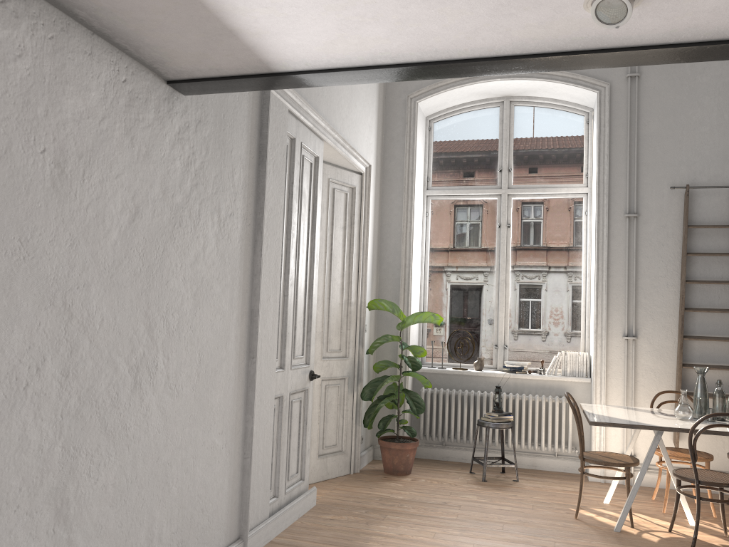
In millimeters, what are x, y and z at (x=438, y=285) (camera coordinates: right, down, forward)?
(822, 70, 6978)

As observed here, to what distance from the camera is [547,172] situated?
675cm

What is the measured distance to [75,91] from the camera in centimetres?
230

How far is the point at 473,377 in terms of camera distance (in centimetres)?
657

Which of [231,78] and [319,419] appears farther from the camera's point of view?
[319,419]

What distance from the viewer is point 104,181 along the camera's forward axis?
2.46 m

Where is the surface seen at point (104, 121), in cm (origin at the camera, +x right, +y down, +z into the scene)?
(-101, -61, 246)

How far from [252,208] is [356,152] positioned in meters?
2.12

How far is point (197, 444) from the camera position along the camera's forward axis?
318 cm

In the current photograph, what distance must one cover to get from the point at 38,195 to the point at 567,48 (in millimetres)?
1964

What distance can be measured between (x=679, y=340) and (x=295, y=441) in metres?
3.62

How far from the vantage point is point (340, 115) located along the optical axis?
531 cm

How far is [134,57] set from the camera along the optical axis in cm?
260

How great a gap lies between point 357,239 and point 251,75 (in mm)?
3281

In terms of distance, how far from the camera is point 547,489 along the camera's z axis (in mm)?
5556

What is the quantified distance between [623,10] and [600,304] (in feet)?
14.5

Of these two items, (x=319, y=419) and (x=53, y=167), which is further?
(x=319, y=419)

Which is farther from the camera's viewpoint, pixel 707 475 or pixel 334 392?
pixel 334 392

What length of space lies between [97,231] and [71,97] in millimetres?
497

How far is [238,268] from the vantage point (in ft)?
11.7

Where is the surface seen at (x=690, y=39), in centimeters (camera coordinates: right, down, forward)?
(116, -85, 225)

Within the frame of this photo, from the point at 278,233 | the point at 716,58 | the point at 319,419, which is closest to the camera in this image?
the point at 716,58

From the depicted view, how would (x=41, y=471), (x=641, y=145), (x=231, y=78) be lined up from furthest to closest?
(x=641, y=145) → (x=231, y=78) → (x=41, y=471)
